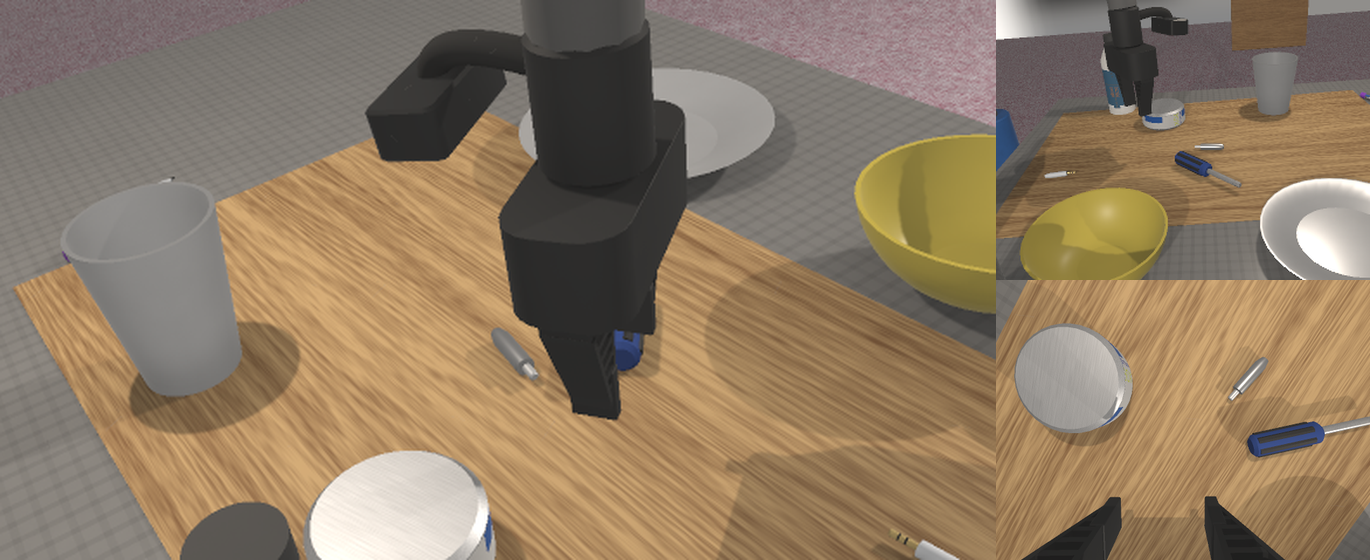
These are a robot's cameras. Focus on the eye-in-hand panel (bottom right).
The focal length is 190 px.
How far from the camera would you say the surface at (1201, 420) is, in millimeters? 188 millimeters
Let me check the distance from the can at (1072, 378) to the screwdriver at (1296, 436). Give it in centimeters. 19.4 centimeters
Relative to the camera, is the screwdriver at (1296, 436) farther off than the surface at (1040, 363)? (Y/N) Y
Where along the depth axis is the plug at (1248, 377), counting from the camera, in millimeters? 174 millimeters
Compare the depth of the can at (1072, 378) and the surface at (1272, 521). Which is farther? The surface at (1272, 521)
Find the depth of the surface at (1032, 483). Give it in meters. 0.189 meters
